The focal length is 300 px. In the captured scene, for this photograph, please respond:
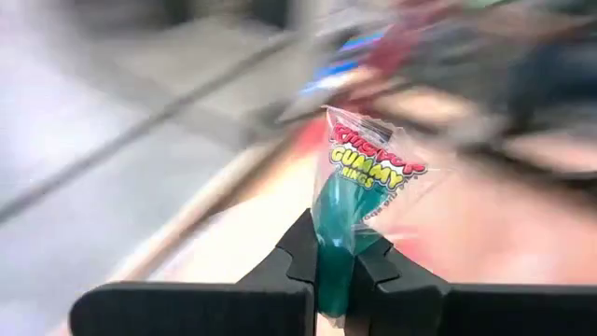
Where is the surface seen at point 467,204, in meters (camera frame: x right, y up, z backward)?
(0.304, -0.062, -0.547)

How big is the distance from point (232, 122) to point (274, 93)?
1.641 feet

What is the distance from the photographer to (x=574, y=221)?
0.545m

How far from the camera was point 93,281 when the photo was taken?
3.969 ft

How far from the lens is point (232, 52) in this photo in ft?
9.330

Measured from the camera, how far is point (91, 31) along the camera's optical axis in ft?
8.585

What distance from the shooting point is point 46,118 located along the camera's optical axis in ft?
6.192

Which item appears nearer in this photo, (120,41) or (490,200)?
(490,200)

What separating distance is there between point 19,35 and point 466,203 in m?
3.445

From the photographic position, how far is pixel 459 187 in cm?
57.5

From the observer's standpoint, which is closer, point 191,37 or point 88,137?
point 88,137

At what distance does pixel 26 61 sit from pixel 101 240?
6.349 feet

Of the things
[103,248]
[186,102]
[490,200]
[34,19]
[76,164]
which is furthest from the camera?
[34,19]

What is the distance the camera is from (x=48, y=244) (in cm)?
130.5

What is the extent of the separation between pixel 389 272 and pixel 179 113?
222.7cm

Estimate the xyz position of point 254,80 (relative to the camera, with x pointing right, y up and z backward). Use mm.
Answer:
(-388, 749, -2510)

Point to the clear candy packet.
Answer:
[366, 182]

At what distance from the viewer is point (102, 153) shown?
67.77 inches
